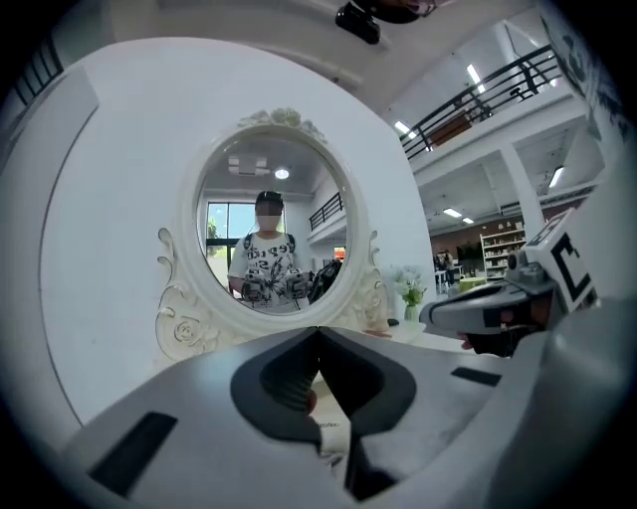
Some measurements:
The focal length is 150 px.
For my depth test, please say which of the spot at (186, 255) and the spot at (382, 123) is the farther object. Answer: the spot at (382, 123)
For my depth test, please say which of the spot at (312, 158) and the spot at (261, 293) is the farther object. Answer: the spot at (312, 158)
For my depth test, please say which of the spot at (394, 256) and the spot at (226, 134) is the farther object. Answer: the spot at (394, 256)
What's the camera depth reading for the spot at (309, 143), in cm? Answer: 44.9 cm
